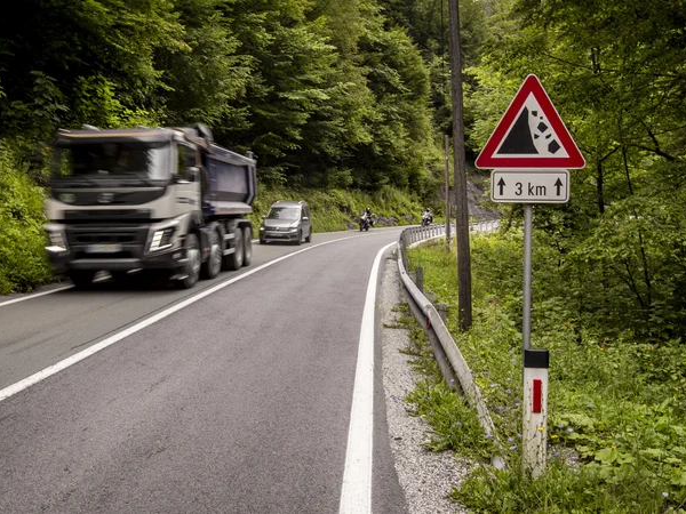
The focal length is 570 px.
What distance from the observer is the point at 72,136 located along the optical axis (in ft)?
33.5

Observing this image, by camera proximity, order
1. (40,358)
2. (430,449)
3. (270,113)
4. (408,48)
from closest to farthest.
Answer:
(430,449) < (40,358) < (270,113) < (408,48)

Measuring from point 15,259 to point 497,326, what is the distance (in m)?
8.81

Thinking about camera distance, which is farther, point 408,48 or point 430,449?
point 408,48

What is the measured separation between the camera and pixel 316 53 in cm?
3434

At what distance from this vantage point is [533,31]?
10.2 m

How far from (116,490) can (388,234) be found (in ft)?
108

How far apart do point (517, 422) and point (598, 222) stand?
7.69m

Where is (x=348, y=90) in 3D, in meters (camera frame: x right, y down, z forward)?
(0.36, -11.95, 40.69)

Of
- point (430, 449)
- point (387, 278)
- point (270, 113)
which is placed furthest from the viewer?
point (270, 113)

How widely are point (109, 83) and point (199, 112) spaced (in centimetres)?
710

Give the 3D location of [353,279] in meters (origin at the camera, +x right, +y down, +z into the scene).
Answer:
(0.26, 0.54, 13.73)

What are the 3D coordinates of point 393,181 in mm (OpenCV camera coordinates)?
(4557, -6841, 51101)

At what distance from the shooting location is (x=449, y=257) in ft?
78.0

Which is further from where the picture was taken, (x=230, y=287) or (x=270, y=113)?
(x=270, y=113)

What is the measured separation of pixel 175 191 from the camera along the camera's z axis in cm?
1033

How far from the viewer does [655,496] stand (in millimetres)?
3215

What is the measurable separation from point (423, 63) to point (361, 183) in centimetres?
1603

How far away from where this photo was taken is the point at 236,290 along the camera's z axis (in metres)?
11.1

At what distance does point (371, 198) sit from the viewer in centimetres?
4706

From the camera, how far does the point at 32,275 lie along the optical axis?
1046 cm

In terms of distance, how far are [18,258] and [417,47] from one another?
58.6m

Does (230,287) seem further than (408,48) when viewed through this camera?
No
